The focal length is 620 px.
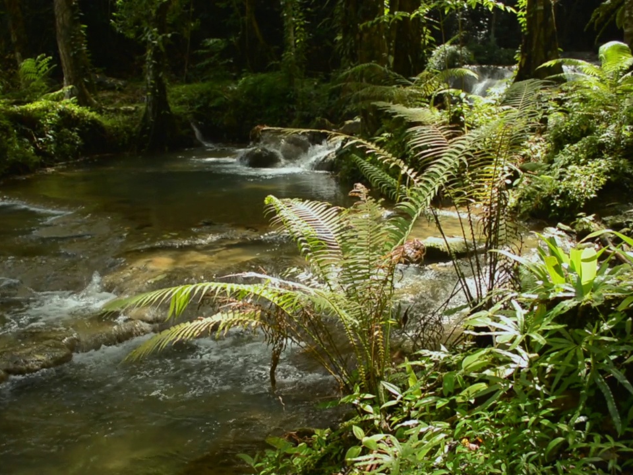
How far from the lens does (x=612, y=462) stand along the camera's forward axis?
195 centimetres

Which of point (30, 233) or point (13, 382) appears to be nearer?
point (13, 382)

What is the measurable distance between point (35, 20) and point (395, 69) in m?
17.3

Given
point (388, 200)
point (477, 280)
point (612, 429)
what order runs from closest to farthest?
point (612, 429), point (477, 280), point (388, 200)

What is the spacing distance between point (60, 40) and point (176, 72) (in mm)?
8440

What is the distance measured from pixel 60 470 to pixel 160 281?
2603 millimetres

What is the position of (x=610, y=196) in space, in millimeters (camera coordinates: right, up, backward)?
(3114, 437, -6575)

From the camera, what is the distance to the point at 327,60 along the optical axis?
24.0 m

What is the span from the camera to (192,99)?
18636 millimetres

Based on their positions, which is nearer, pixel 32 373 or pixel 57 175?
pixel 32 373

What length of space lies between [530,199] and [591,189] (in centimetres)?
82

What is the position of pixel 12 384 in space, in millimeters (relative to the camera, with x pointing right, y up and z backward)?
(-2074, -1000, -4204)

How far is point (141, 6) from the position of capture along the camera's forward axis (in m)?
14.2

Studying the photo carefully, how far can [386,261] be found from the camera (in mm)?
3146

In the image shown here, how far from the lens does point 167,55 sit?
24.1m

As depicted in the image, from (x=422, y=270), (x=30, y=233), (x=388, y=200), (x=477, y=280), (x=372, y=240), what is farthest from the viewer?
(x=388, y=200)

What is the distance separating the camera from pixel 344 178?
1113 cm

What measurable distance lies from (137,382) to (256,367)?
2.68 ft

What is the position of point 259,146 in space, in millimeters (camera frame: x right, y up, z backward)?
(-1348, 2142, -14602)

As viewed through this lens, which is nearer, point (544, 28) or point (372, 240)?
point (372, 240)

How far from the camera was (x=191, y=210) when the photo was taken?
887 cm

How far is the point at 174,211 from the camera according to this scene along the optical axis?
8825 mm

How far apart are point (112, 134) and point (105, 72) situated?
9266 millimetres
